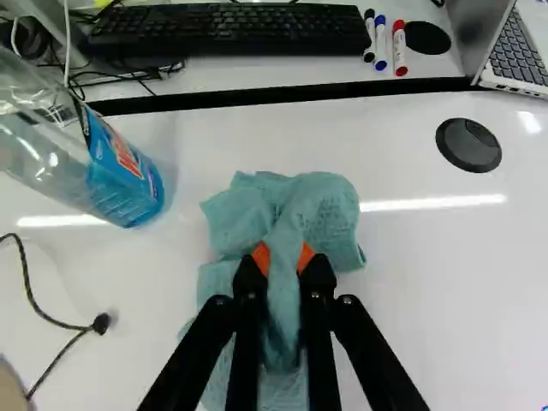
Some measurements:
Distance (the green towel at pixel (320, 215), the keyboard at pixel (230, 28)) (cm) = 33.9
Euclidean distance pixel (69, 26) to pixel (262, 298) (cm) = 42.2
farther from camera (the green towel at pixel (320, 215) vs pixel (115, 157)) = pixel (115, 157)
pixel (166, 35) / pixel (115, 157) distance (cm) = 25.0
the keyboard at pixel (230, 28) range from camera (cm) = 30.8
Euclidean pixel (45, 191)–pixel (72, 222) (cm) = 13.5
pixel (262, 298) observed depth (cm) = 12.1
